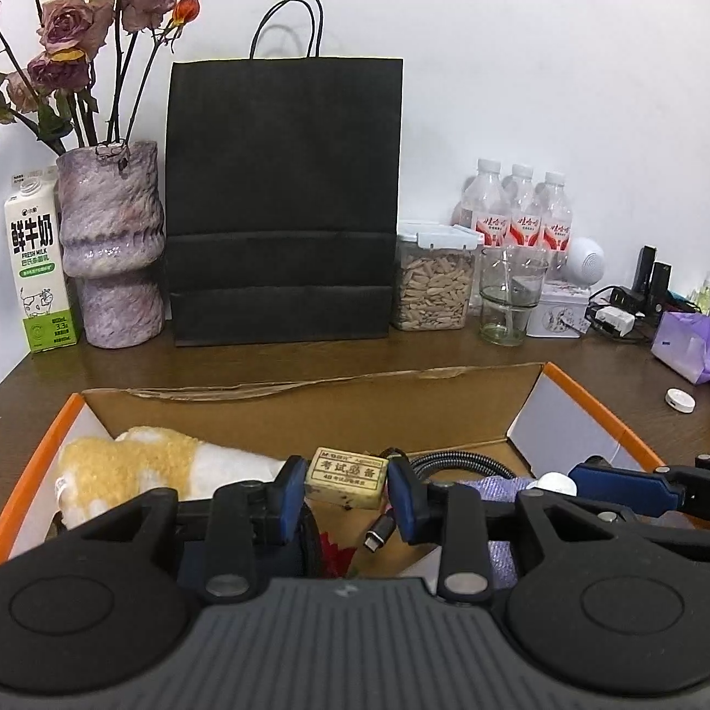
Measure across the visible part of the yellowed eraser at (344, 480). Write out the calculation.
Real span ≈ 1.9 cm
Edge pixels: (340, 505), (350, 452)
Span in the image = √((350 − 340)² + (505 − 452)²) = 54 px
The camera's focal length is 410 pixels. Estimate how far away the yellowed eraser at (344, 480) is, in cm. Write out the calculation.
Distance from the camera = focal length × real span / span in the image = 410 × 1.9 / 54 = 14.4 cm
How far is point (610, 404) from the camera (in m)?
0.365
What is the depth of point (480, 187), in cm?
50.7
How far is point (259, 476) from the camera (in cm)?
20.2
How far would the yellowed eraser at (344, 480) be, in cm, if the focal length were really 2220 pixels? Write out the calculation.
Distance from the camera = focal length × real span / span in the image = 2220 × 1.9 / 54 = 78.1 cm
